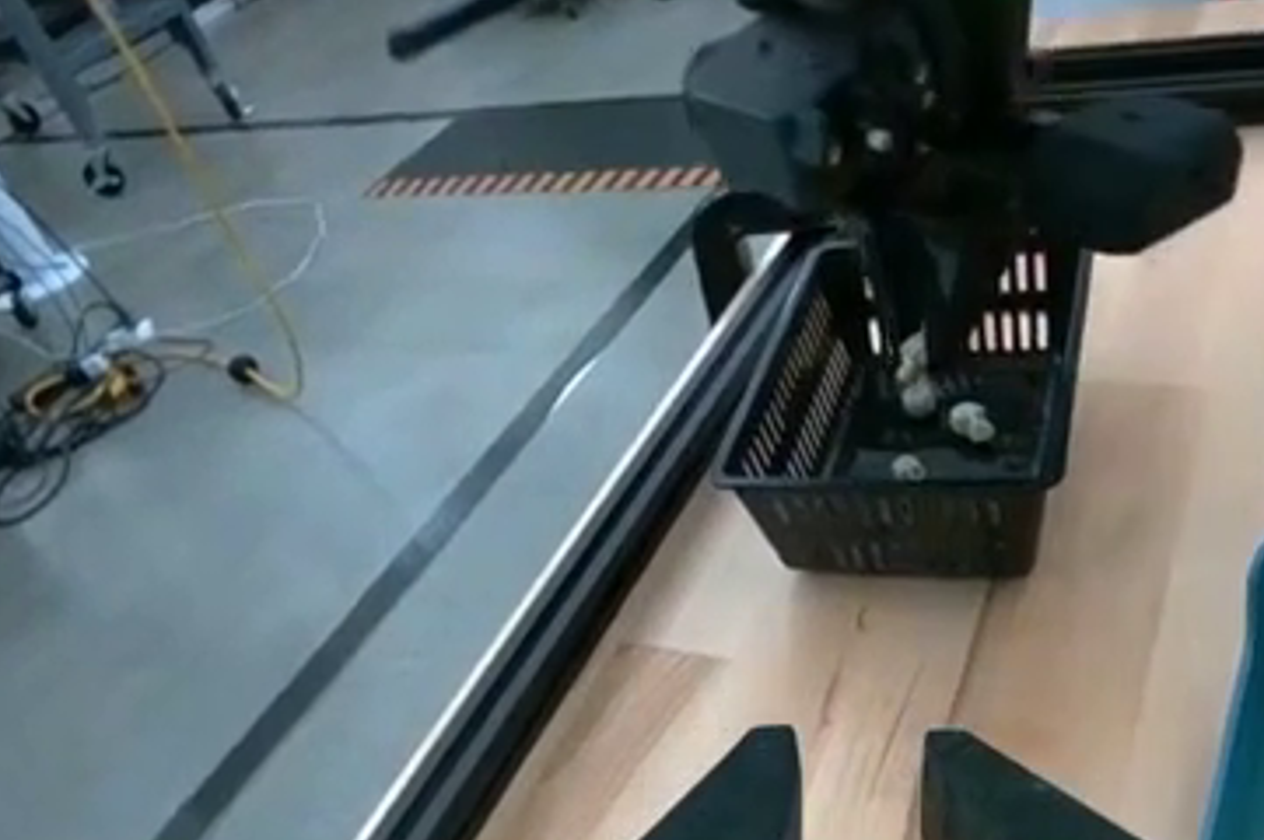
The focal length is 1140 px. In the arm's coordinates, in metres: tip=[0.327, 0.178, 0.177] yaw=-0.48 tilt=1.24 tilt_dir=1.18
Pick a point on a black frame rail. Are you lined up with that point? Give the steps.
Black frame rail: pixel (544, 691)
Where the gripper would land if lowered straight down: below the image
Offset right in the image: about -0.125 m
Offset up in the image: about 0.197 m
Image right, in the arm's axes = (cos(yaw), sin(yaw)) = (cos(-0.48), sin(-0.48)) = (0.887, -0.462)
Image up, in the arm's axes = (-sin(yaw), cos(yaw)) = (0.462, 0.887)
Move = offset right * image right + offset up * image up = -0.125 * (0.887, -0.462) + 0.197 * (0.462, 0.887) = (-0.020, 0.232) m
Goal = tip + move = (0.327, 0.178) + (-0.020, 0.232) = (0.307, 0.410) m
Distance to move = sqrt((-0.020)^2 + 0.232^2) = 0.233 m
Lined up (within 0.02 m)? 0.233 >= 0.02, so no
